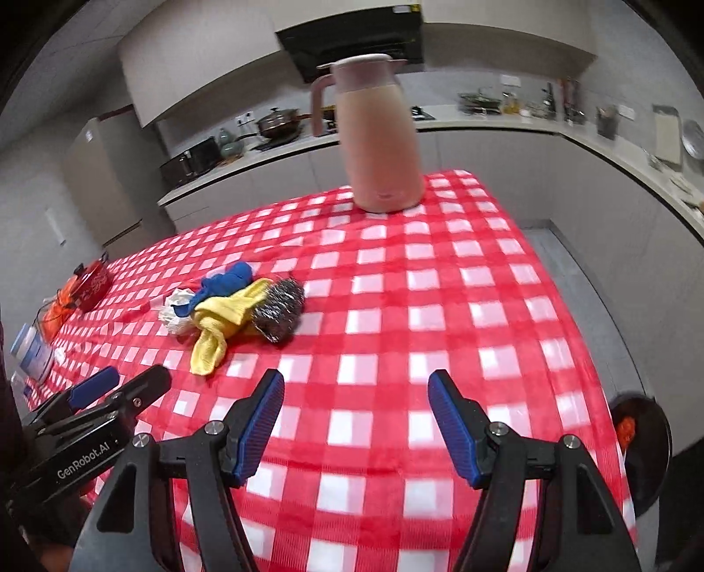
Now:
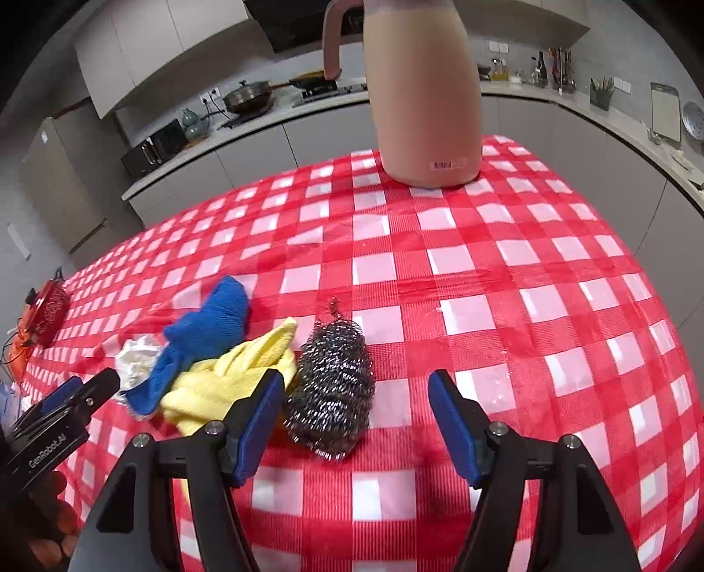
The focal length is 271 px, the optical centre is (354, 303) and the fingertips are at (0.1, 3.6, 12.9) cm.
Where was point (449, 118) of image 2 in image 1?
[387, 164]
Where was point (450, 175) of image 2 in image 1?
[392, 203]
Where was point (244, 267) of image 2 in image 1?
[253, 257]
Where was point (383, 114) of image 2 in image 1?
[347, 162]
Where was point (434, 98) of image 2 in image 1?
[376, 152]
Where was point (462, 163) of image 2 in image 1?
[400, 194]
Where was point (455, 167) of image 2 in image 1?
[395, 198]
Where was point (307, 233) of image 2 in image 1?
[294, 239]
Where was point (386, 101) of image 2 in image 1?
[347, 153]
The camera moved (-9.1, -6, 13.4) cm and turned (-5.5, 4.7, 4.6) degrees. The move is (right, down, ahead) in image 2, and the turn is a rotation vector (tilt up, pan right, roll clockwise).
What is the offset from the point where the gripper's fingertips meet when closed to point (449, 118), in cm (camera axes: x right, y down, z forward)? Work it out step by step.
Same point in image 1: (387, 164)
Lens distortion: too large to triangulate
Estimated depth ≈ 20.8 cm
Right of the camera ≈ 9.3 cm
Down from the camera ≈ -18.1 cm
Offset = (right, down, depth) − fingertips = (9.3, -18.1, 20.8) − (0.1, 3.6, 12.9) = (9.2, -21.7, 7.9) cm
Would the fingertips close on that exact spot? no
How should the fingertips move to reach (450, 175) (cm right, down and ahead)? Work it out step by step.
Same point in image 1: (392, 203)
Lens distortion: too large to triangulate
Estimated depth ≈ 25.6 cm
Right of the camera ≈ 10.3 cm
Down from the camera ≈ -13.8 cm
Offset = (right, down, depth) − fingertips = (10.3, -13.8, 25.6) − (0.1, 3.6, 12.9) = (10.2, -17.4, 12.7) cm
Would the fingertips close on that exact spot? no
